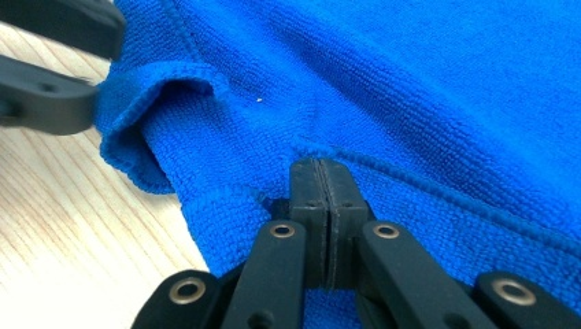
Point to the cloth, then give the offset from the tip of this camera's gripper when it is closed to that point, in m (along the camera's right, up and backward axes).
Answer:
(411,82), offset (0.031, 0.033, 0.015)

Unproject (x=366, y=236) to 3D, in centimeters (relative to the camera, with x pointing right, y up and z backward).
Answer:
(1.7, -1.6, -6.8)

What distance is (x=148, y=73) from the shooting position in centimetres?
9.3

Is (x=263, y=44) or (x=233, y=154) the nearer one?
(x=233, y=154)

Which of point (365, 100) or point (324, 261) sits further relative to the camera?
point (365, 100)

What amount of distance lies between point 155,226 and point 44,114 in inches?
2.10

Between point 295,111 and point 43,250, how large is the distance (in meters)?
0.11

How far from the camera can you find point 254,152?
0.10 metres

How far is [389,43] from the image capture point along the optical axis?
5.90 inches

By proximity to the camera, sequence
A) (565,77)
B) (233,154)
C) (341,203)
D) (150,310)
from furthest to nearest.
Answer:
(565,77), (233,154), (341,203), (150,310)

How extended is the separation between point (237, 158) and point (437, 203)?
0.06 meters

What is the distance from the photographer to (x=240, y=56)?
0.13 metres

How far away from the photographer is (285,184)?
0.10m

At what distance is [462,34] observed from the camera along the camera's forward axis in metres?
0.15

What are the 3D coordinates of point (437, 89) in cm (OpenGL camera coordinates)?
(4.8, 2.4, -9.6)

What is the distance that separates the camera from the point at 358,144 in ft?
0.35

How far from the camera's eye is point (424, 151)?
0.313ft

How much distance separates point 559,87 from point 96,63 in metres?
0.23
